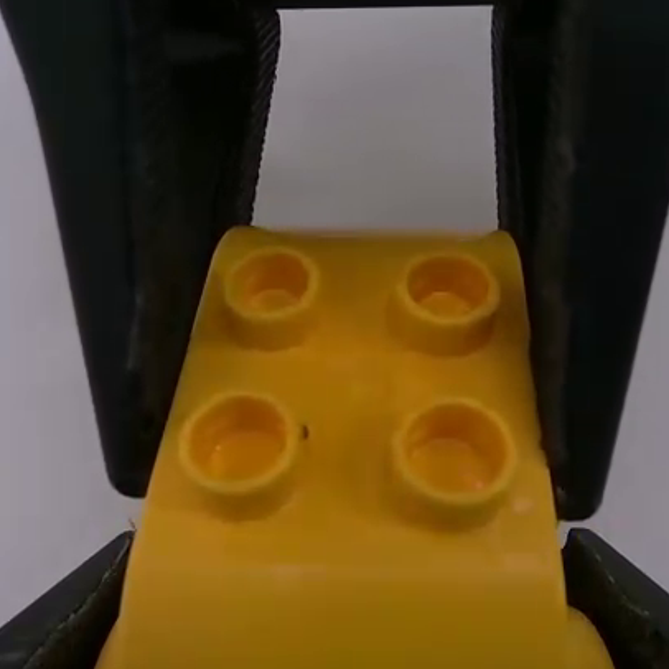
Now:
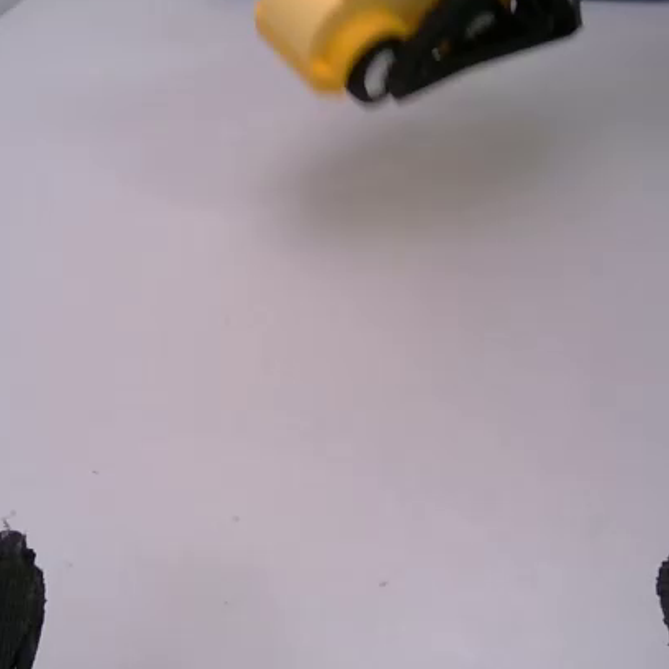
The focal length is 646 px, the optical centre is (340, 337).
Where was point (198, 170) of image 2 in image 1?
out of view
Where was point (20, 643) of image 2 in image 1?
on the gripper
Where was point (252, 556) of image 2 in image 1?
out of view
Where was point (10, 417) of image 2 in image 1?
out of view
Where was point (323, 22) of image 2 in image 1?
moved
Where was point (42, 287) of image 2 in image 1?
out of view
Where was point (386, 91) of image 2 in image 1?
moved
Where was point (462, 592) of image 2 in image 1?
out of view
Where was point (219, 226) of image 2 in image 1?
out of view
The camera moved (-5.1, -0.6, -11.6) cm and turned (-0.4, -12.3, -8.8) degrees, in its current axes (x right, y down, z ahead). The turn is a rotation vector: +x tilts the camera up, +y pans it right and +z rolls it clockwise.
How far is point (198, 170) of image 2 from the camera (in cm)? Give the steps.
Match in image 1: out of view, so can't triangulate
Depth by eye: about 35.0 cm
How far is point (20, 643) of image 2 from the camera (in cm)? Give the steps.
Match in image 1: it moves with the camera, so can't triangulate
Depth by eye: about 9.1 cm
